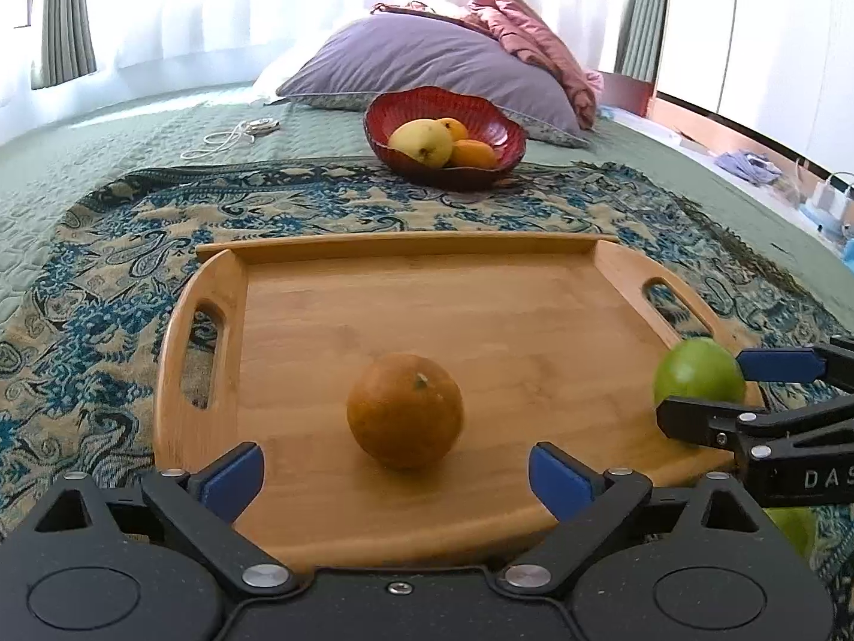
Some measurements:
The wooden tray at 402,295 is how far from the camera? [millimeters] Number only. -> 313
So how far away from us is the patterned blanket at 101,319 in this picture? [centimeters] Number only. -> 27.5
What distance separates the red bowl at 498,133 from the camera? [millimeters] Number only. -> 574
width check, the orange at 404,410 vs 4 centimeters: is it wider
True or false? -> True
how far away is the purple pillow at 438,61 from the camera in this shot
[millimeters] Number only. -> 829
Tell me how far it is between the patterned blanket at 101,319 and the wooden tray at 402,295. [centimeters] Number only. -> 22.5
